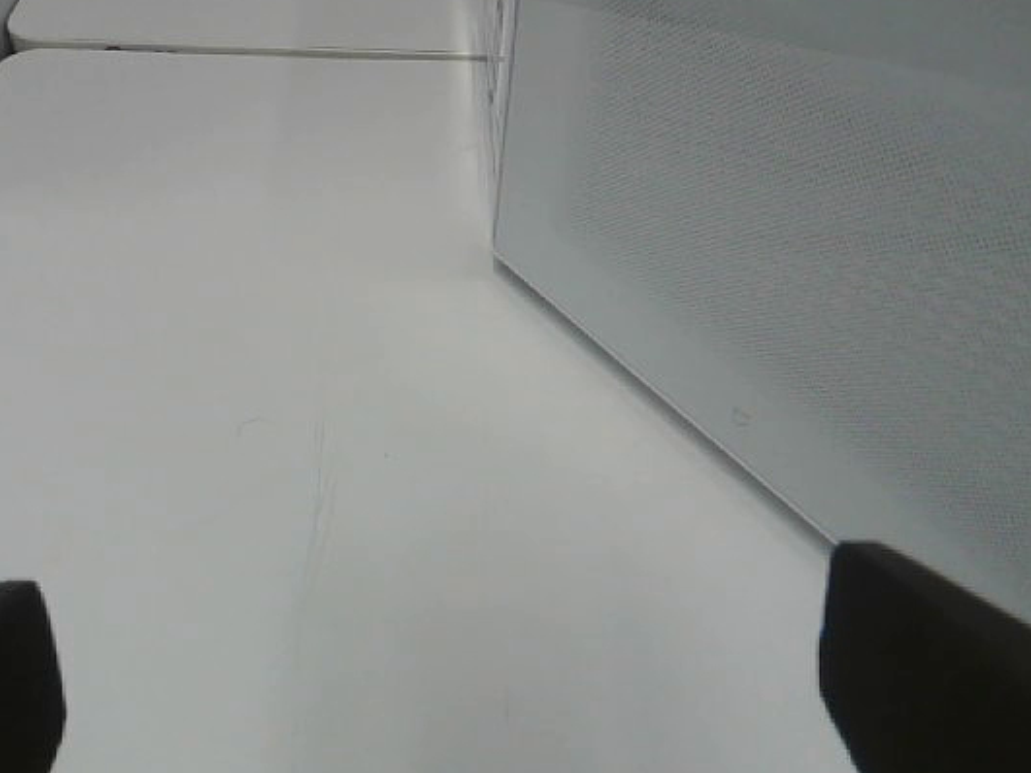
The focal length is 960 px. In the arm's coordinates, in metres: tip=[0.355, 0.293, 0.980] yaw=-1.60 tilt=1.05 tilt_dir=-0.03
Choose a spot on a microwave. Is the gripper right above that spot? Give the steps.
Microwave: at (798, 263)
Where the gripper would land: below the image
Error right in the image ≈ 0.142 m
Error up in the image ≈ 0.220 m
Image right, in the arm's axes = (cos(yaw), sin(yaw)) = (cos(-1.60), sin(-1.60)) = (-0.029, -1.000)
Image up, in the arm's axes = (-sin(yaw), cos(yaw)) = (1.000, -0.029)
Move = error right · image right + error up · image up = 0.142 · (-0.029, -1.000) + 0.220 · (1.000, -0.029) = (0.216, -0.148) m
Goal = tip + move = (0.355, 0.293) + (0.216, -0.148) = (0.571, 0.145) m
Length of the move = √(0.216² + (-0.148)²) = 0.262 m
Lined up (within 0.02 m)? 0.262 ≥ 0.02, so no
